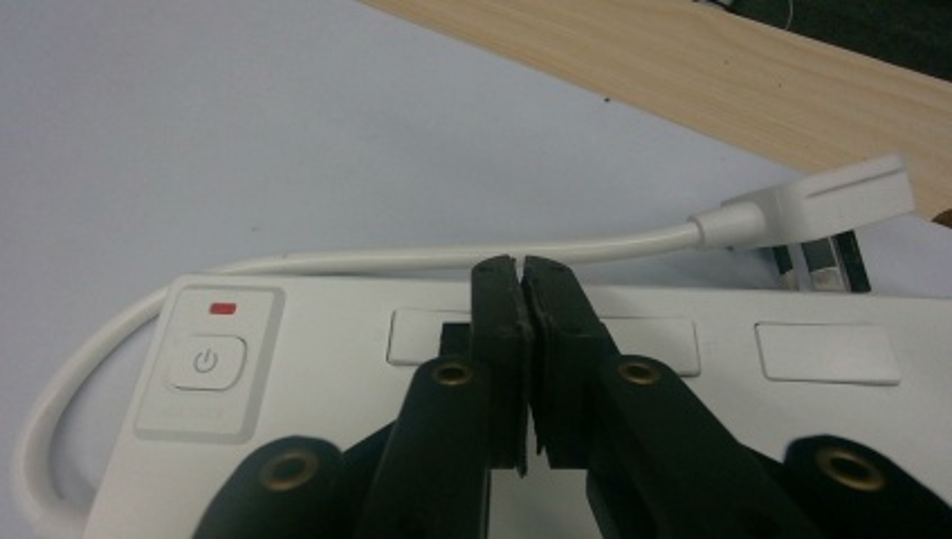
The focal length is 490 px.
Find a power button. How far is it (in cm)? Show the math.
Pixel: (209, 353)
Endpoints: (171, 362), (243, 362)
Size in pixels = 243 - 171 = 72 px
Real size ≈ 1.8 cm
Distance = focal length · real size / size in pixels = 490 · 1.8 / 72 = 12.2 cm
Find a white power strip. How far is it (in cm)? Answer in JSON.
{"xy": [286, 353], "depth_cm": 11.9}
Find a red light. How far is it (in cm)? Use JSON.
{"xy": [218, 308], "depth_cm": 12.3}
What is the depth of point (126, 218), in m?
0.169
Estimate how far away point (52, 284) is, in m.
0.159
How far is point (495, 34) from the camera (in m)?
0.231
